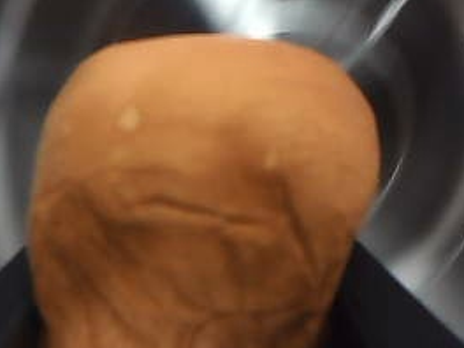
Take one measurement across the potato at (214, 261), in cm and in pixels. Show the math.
True size ≈ 3.6 cm
Edges: (30, 261), (345, 261)
Size in the image = 345 − 30 = 315 px
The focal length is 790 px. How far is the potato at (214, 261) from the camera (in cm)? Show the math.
Distance from the camera = focal length × true size / size in the image = 790 × 3.6 / 315 = 9.0 cm
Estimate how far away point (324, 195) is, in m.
0.090
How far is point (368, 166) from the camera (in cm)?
9.6
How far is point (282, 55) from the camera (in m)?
0.100
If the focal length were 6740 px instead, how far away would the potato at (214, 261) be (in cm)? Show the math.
Distance from the camera = focal length × true size / size in the image = 6740 × 3.6 / 315 = 77.0 cm
